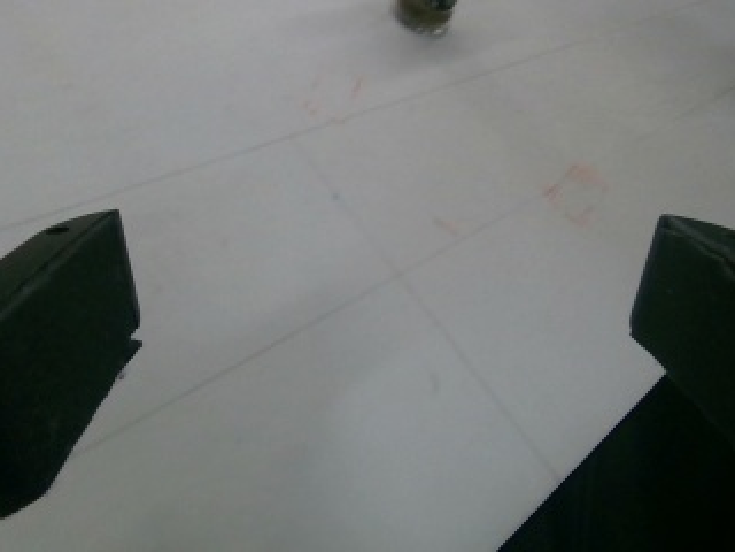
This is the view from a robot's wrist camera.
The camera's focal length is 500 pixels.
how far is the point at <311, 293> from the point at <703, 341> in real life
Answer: 6.2 inches
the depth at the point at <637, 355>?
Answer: 9.5 inches
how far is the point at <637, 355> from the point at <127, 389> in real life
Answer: 8.8 inches
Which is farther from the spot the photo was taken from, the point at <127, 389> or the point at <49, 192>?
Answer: the point at <49, 192>
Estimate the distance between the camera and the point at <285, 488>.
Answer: 6.7 inches
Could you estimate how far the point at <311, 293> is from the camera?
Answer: 8.3 inches
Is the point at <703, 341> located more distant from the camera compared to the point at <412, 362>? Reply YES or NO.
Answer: NO
